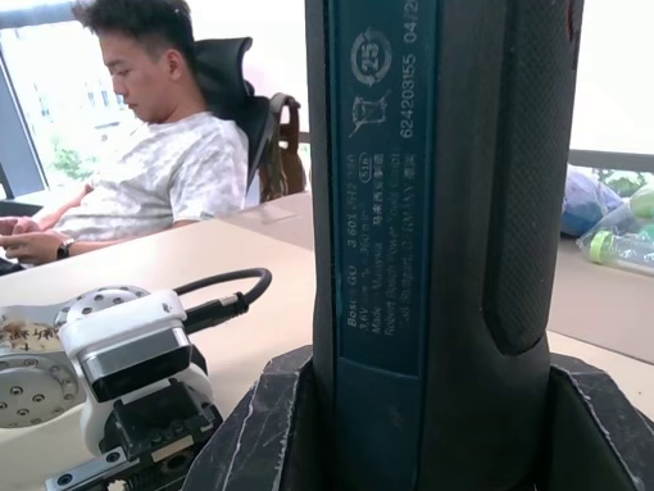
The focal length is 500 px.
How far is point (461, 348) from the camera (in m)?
0.064
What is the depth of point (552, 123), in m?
0.062
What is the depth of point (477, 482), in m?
0.072
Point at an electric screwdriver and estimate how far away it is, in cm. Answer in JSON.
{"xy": [443, 99], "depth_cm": 5.8}
